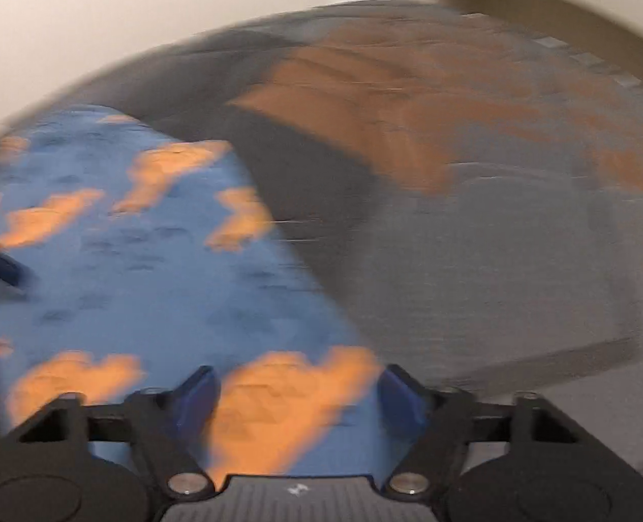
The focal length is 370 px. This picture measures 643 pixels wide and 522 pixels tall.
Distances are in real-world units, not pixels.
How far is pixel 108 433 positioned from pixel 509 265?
0.815ft

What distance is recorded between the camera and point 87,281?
0.715 ft

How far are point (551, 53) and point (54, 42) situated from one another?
1.72 metres

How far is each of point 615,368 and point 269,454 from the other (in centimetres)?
21.9

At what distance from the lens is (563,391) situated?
0.17 m

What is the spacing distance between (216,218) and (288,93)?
23.8cm

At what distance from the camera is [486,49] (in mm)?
619

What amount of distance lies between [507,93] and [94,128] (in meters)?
0.53

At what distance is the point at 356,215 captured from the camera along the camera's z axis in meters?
0.27

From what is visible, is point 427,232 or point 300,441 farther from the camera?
point 427,232

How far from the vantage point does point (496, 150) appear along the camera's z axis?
34.0 centimetres

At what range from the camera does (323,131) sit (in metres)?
0.35

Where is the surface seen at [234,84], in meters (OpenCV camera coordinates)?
(-0.109, -0.230, 0.441)

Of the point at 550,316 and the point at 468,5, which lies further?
the point at 468,5

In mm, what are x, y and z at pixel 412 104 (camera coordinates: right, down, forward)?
(106, -180, 399)

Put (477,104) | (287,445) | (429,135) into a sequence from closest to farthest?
(287,445) → (429,135) → (477,104)

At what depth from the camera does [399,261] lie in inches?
9.40

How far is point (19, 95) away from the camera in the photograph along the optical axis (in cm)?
107.1

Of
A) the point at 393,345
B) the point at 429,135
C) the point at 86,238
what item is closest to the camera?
the point at 393,345

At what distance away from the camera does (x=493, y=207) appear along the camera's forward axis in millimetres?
279

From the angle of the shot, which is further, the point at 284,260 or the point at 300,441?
the point at 284,260

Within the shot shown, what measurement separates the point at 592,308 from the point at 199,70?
0.56 metres

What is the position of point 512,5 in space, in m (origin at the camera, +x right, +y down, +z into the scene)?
(0.987, -1.309, 1.399)
